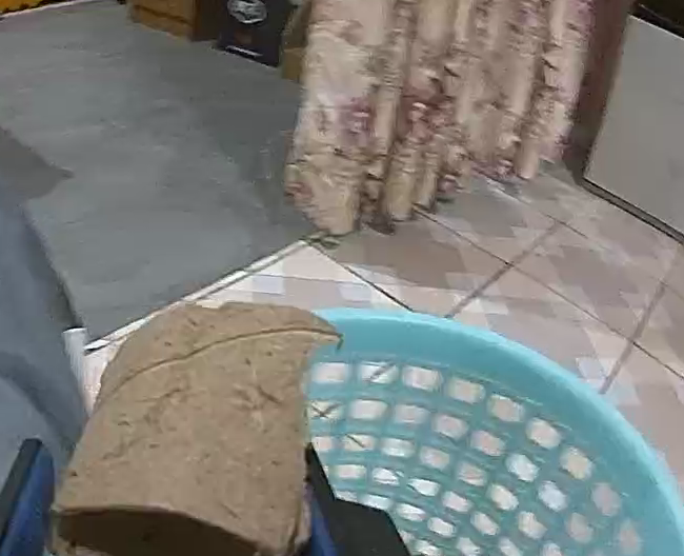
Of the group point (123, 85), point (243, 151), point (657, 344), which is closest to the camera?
point (657, 344)

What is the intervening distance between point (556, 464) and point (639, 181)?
5.109ft

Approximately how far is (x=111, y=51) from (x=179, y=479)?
2.262 m

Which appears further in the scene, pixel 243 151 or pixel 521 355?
pixel 243 151

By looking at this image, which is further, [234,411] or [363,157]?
[363,157]

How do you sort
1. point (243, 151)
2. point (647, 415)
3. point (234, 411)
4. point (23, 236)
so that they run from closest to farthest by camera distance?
point (234, 411) → point (23, 236) → point (647, 415) → point (243, 151)

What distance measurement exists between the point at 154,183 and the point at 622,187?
1244 millimetres

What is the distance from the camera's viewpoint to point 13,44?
2052mm

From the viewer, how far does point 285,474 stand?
0.103 meters

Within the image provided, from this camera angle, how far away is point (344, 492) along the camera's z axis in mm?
367

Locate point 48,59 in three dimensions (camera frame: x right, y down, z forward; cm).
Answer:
(-95.6, -75.4, 194.2)

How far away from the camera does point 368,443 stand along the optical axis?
0.348m

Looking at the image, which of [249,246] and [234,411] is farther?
[249,246]

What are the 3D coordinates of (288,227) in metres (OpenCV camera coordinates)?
(-0.107, -0.101, 1.312)

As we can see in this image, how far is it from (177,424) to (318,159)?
106.9 cm

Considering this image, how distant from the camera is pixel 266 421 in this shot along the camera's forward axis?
0.364ft

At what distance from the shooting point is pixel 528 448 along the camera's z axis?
316 mm

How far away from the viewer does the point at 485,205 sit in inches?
60.55

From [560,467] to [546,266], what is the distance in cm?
112.8

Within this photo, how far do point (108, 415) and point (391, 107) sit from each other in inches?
42.42

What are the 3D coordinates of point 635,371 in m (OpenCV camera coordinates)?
(0.570, 0.169, 1.142)

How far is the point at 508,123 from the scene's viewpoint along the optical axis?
143.4 centimetres

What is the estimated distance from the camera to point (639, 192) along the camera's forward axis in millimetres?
1651
